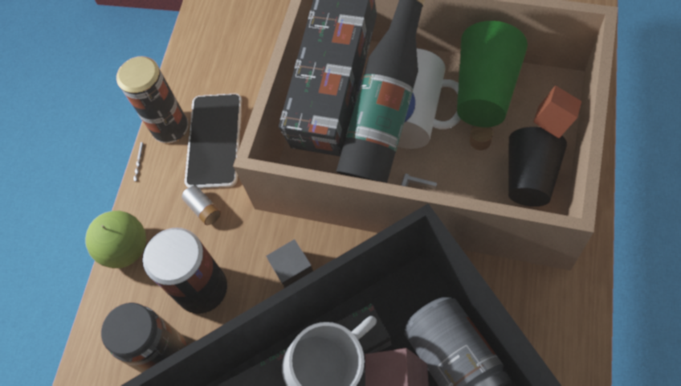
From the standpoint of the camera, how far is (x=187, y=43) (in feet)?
3.430

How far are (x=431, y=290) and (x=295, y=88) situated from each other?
28.9 cm

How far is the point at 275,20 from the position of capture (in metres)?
1.048

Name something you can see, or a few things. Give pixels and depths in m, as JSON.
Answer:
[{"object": "jar", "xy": [140, 336], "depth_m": 0.724}, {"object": "box", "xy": [328, 75], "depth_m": 0.806}, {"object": "can", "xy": [185, 270], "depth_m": 0.756}, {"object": "bottle", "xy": [383, 99], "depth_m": 0.786}]

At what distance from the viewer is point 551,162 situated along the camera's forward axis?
836mm

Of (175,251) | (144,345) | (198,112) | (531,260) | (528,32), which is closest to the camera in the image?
(144,345)

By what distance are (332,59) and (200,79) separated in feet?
0.917

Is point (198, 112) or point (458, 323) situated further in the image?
point (198, 112)

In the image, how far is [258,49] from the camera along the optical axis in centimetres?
102.8

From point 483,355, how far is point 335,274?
175 millimetres

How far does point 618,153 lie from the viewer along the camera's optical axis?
1904 millimetres

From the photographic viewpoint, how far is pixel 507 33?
0.876m

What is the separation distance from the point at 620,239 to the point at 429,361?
1226 millimetres

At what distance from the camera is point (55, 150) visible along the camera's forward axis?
6.826 feet

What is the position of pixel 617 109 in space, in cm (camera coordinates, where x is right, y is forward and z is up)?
(77.2, 196.1, 23.1)

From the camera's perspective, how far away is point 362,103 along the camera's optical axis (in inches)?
31.32

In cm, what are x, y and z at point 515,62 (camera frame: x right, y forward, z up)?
(21.6, 87.4, 16.2)

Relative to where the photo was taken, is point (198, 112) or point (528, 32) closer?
point (528, 32)
